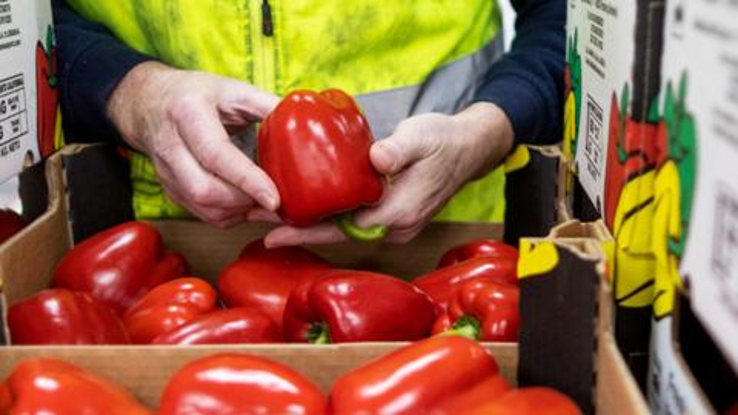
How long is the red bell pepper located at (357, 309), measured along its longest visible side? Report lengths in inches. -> 4.3in
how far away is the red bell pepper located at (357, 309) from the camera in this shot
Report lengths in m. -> 1.125m
